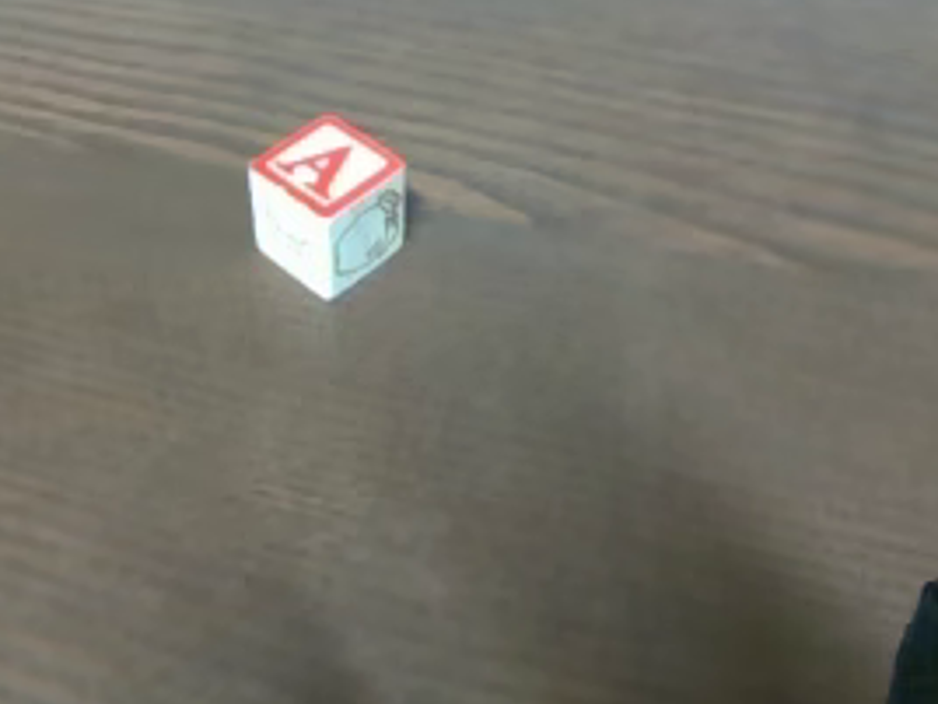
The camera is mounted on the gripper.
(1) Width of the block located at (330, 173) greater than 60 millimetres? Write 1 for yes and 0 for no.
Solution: 0
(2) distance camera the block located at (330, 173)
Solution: Approximately 28.8 centimetres
